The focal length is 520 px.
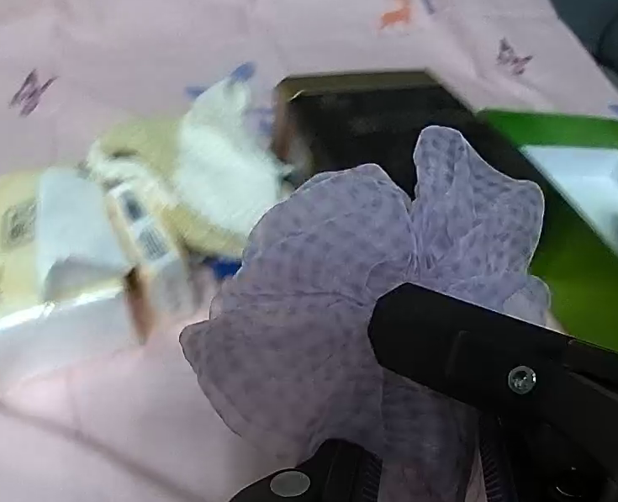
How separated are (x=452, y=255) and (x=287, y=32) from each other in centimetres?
52.3

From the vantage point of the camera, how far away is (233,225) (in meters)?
0.275

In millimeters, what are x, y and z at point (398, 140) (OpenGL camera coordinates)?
(48, 61, -279)

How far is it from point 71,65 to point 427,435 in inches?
21.10

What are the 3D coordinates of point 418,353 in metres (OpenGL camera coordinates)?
(0.019, -0.018, -0.090)

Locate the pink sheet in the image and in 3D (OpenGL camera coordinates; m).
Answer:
(101, 12), at (-0.259, 0.272, -0.533)

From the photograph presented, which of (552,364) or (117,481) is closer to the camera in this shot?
(552,364)

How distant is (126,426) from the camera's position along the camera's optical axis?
24.3 centimetres

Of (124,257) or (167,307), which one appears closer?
(124,257)

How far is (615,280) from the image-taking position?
257mm

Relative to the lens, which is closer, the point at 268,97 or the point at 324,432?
the point at 324,432

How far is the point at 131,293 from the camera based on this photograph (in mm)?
254

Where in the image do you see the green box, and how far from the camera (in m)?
[606, 282], 0.263 m

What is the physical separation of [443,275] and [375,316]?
0.028 metres

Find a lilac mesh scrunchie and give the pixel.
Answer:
[372,282]

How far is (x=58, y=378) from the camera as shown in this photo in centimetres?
25.6

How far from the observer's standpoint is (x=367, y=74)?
1.111 feet

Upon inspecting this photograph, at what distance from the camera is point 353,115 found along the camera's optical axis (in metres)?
0.295

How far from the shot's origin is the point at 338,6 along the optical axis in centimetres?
60.2
